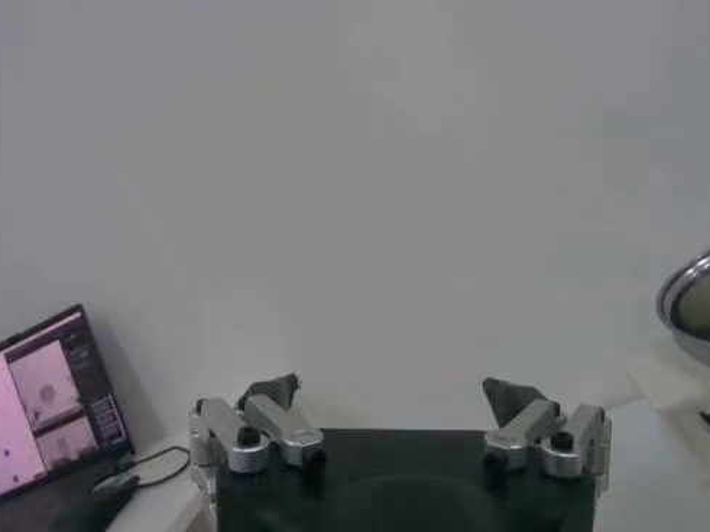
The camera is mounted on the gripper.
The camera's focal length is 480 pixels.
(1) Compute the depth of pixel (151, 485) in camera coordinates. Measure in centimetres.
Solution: Pixel (151, 485) sits about 58 centimetres away.
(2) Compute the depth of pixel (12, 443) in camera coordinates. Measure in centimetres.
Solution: Pixel (12, 443) sits about 82 centimetres away.
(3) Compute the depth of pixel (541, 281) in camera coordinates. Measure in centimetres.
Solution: Pixel (541, 281) sits about 64 centimetres away.
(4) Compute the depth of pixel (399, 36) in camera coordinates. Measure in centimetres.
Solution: Pixel (399, 36) sits about 64 centimetres away.
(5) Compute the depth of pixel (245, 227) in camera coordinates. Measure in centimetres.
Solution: Pixel (245, 227) sits about 73 centimetres away.
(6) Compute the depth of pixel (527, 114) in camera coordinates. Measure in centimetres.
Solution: Pixel (527, 114) sits about 62 centimetres away.
